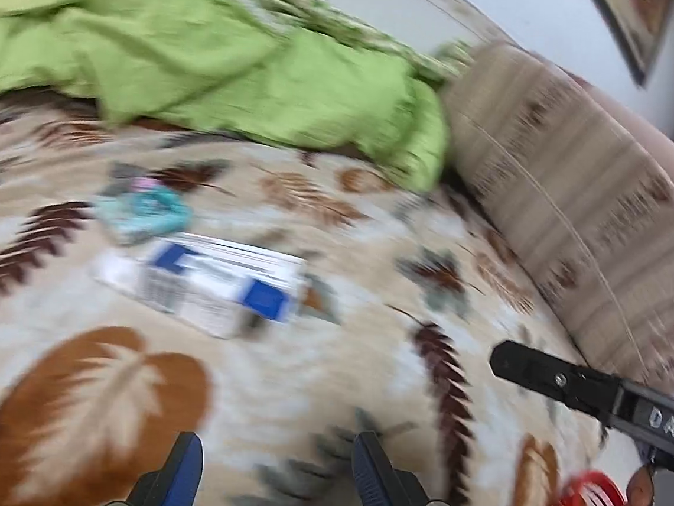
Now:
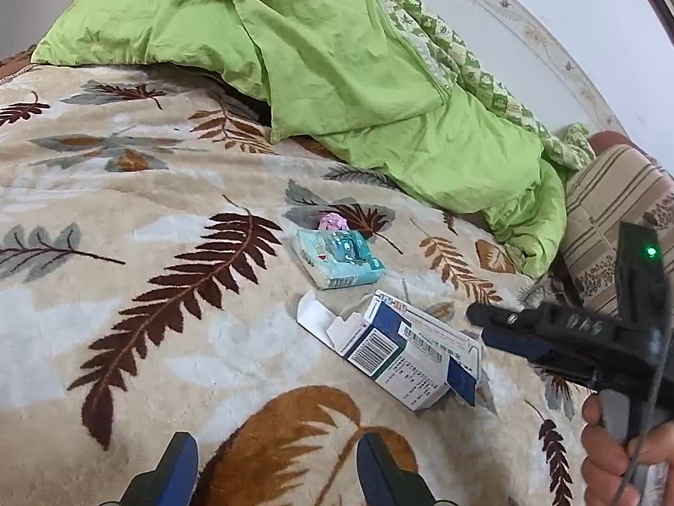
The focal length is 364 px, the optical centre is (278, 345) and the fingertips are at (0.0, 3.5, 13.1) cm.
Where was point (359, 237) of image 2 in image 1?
[168, 192]
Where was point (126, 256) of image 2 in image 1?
out of view
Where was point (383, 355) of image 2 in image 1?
[169, 288]
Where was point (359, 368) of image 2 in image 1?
[152, 305]
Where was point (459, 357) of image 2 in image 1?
[270, 275]
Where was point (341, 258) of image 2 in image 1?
[140, 214]
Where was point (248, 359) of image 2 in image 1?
[41, 318]
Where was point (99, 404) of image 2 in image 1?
out of view
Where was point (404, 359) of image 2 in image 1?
[189, 288]
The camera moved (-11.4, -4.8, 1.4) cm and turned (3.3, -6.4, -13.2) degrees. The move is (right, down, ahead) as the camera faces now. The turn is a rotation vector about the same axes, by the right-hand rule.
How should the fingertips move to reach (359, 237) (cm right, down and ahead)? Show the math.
Match in image 1: (168, 192)
Lens distortion: too large to triangulate
Estimated depth ≈ 32.7 cm
Right of the camera ≈ 7.7 cm
Down from the camera ≈ -10.2 cm
From the fingertips = (right, down, depth) - fingertips = (7.7, -10.2, 32.7) - (0.0, 3.5, 13.1) = (7.7, -13.7, 19.6) cm
Between the fingers? no
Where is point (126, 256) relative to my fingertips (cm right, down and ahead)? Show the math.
Match in image 1: out of view, so can't triangulate
Estimated depth ≈ 22.1 cm
Right of the camera ≈ -10.1 cm
Down from the camera ≈ -5.9 cm
From the fingertips = (right, down, depth) - fingertips = (-10.1, -5.9, 22.1) - (0.0, 3.5, 13.1) = (-10.1, -9.4, 9.0) cm
Between the fingers? no
